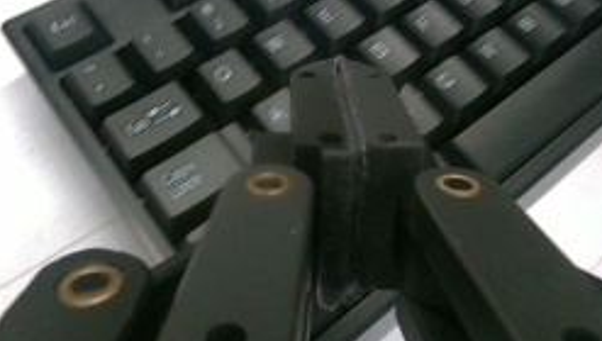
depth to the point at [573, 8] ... 6.6 in
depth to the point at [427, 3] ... 6.4 in
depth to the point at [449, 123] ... 5.9 in
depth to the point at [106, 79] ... 5.5 in
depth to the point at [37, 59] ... 5.7 in
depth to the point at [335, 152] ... 3.3 in
